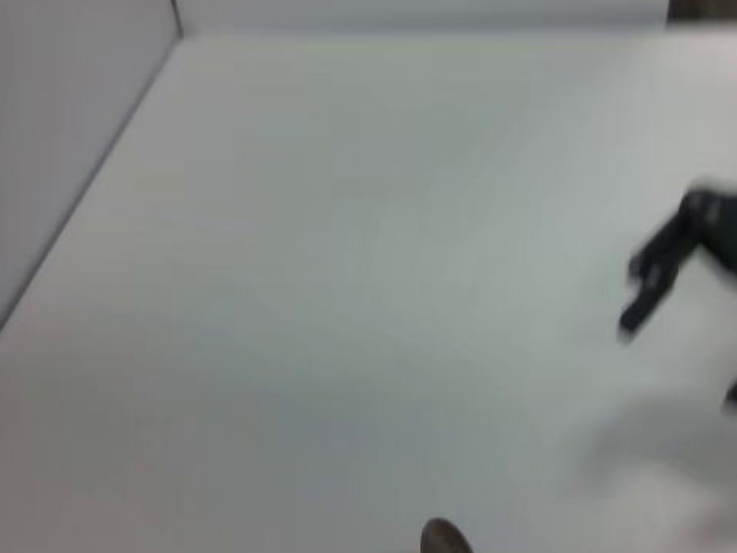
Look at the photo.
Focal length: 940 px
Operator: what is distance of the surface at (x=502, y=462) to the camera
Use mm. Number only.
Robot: 470
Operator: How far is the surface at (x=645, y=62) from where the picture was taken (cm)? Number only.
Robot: 72.5
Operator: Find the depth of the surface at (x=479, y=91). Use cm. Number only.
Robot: 71.4
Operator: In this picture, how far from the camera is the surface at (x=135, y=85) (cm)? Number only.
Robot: 72.8
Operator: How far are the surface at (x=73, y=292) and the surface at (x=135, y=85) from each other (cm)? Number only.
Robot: 21.5
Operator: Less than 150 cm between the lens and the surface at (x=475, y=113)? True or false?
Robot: True
